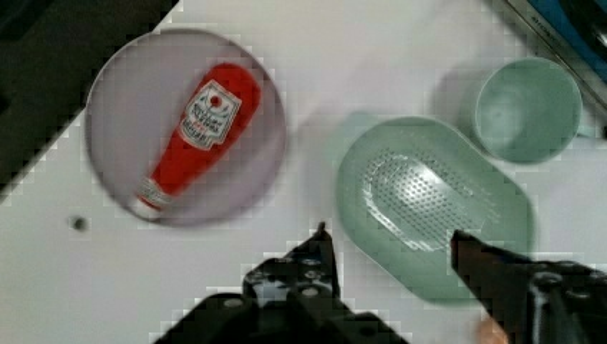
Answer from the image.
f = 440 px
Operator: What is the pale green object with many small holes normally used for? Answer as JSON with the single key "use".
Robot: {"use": "draining water from food"}
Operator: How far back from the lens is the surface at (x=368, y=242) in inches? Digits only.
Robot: 21.5
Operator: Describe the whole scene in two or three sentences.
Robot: A white surface is seen from above, with a red ketchup bottle lying on a round pale mauve plate on the left. On the right are a pale green dish with small holes in its base and a small pale green cup or bowl. Dark gripper parts show at the bottom, and there is a black object in the top left corner and a blue one in the top right.
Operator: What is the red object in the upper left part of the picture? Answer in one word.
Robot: Bottle
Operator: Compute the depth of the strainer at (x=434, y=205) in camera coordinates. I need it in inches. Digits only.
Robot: 21.5
